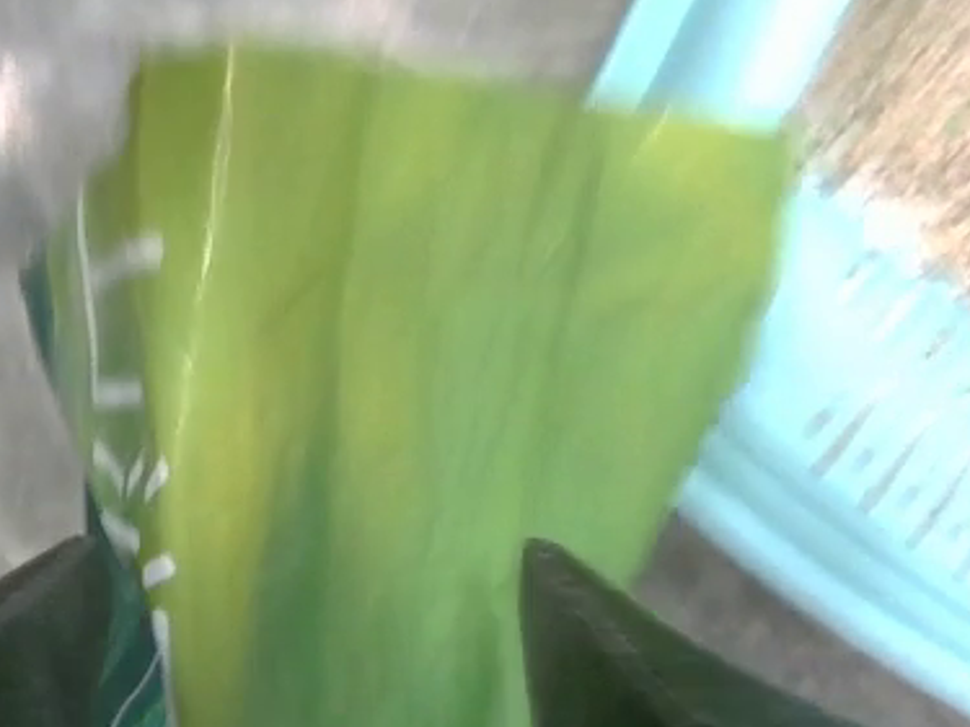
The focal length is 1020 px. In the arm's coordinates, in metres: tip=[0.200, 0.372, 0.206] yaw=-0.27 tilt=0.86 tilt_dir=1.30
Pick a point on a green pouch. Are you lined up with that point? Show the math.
Green pouch: pixel (386, 322)
Going straight down, the gripper lands at: (311, 559)
Gap right in the picture: about 0.011 m
Gap up in the picture: about 0.036 m
Picture right, in the arm's axes = (cos(yaw), sin(yaw)) = (cos(-0.27), sin(-0.27)) = (0.964, -0.267)
Picture up, in the arm's axes = (-sin(yaw), cos(yaw)) = (0.267, 0.964)
Move = gap right * picture right + gap up * picture up = 0.011 * (0.964, -0.267) + 0.036 * (0.267, 0.964) = (0.020, 0.032) m
Goal = tip + move = (0.200, 0.372) + (0.020, 0.032) = (0.220, 0.404) m
Length of the move = sqrt(0.020^2 + 0.032^2) = 0.038 m
Lined up (within 0.02 m)? 0.038 >= 0.02, so no
